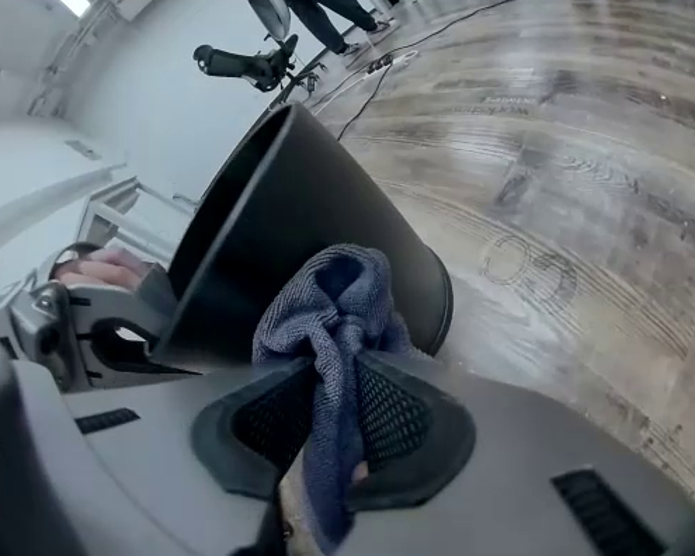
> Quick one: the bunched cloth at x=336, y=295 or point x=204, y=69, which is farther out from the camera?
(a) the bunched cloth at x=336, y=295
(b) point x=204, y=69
b
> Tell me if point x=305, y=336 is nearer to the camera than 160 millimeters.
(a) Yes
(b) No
a
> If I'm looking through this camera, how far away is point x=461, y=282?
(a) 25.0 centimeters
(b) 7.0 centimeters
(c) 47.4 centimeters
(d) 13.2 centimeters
a
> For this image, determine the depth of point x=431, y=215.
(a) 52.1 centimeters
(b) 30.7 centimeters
b
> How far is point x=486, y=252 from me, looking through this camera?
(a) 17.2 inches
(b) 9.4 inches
b
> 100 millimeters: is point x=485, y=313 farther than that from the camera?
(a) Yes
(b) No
a
